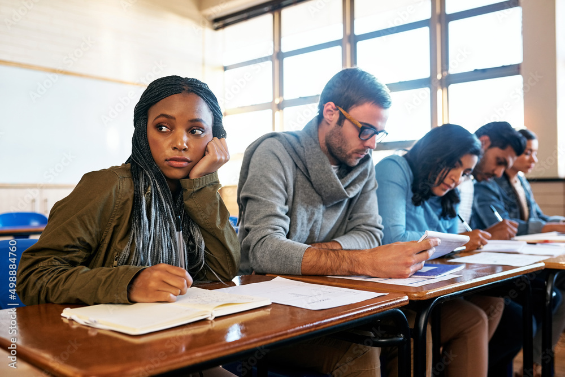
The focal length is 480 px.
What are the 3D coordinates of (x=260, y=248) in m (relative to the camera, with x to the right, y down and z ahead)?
(-0.06, 0.18, 1.44)

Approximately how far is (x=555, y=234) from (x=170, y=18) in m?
6.56

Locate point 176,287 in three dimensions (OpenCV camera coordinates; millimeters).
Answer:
(-197, 184, 894)

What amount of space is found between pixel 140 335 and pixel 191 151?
0.64 meters

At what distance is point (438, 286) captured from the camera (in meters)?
1.18

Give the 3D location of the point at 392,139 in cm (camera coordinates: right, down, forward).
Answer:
(141, -63, 616)

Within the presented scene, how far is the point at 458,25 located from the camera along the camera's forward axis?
569 centimetres

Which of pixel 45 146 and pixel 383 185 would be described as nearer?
pixel 383 185

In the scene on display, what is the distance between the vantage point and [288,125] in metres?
7.38

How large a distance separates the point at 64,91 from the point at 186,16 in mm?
2659

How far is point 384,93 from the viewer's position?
5.89 ft

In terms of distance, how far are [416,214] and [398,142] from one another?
4.03 metres

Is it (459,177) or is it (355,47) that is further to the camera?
(355,47)

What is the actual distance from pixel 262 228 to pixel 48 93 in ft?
18.0

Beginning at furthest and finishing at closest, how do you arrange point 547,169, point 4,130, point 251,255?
1. point 4,130
2. point 547,169
3. point 251,255

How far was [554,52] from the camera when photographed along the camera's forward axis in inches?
186

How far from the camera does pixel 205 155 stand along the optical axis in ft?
4.30

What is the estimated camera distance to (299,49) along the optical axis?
23.7 ft

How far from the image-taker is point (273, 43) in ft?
24.7

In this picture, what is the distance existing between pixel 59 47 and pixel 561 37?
231 inches

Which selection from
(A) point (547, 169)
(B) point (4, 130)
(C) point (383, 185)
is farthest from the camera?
(B) point (4, 130)

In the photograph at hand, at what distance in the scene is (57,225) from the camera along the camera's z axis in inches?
40.4

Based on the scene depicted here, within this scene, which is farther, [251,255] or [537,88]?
[537,88]
